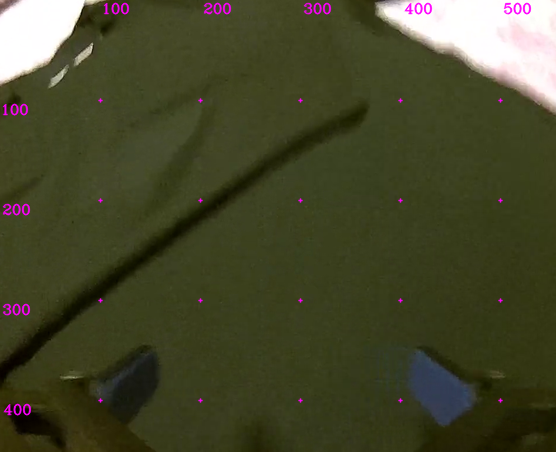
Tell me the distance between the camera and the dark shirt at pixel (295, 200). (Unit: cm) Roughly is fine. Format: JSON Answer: {"estimate_cm": 32}
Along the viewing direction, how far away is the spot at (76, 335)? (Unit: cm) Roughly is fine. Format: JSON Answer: {"estimate_cm": 28}
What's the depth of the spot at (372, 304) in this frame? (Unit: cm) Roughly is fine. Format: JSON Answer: {"estimate_cm": 28}
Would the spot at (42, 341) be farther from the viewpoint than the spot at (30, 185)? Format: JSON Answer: {"estimate": false}
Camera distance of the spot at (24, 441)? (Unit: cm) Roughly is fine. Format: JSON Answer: {"estimate_cm": 7}
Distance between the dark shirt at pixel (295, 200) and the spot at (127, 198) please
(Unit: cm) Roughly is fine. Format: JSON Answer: {"estimate_cm": 13}
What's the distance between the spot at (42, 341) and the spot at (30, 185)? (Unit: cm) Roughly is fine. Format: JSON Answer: {"estimate_cm": 15}
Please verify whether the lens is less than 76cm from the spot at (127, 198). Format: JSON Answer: {"estimate": true}
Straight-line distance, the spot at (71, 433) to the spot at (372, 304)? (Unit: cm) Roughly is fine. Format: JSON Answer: {"estimate_cm": 23}
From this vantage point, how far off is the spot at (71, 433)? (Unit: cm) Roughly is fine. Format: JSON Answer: {"estimate_cm": 7}
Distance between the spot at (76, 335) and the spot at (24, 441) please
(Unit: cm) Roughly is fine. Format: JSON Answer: {"estimate_cm": 24}
